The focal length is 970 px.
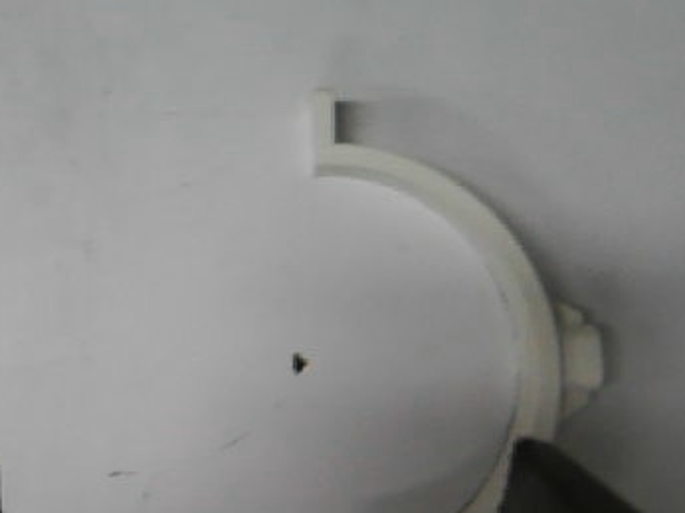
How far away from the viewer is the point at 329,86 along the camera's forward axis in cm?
28.5

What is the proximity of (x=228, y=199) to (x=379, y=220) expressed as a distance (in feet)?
0.144

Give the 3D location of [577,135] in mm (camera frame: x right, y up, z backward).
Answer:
(67, 35, -290)

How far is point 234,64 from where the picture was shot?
0.284 metres

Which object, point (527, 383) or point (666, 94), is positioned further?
point (666, 94)

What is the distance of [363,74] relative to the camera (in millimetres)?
287

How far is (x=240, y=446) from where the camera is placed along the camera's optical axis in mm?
274

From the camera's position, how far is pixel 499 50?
29.0 cm

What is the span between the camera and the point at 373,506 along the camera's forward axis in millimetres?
275

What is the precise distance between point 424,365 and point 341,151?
66 mm

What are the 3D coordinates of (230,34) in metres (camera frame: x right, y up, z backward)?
(-0.033, 0.065, -0.285)

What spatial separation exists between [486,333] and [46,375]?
126 mm

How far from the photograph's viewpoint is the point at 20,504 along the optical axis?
0.268m

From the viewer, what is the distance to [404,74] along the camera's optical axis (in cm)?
28.7

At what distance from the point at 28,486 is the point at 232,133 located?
11.6 centimetres

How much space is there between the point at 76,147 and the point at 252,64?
5.7 cm

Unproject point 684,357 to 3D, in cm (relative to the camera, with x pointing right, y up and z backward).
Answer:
(9.5, -2.8, -28.6)

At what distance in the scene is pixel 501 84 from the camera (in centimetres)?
28.9

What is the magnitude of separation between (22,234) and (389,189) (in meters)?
0.107
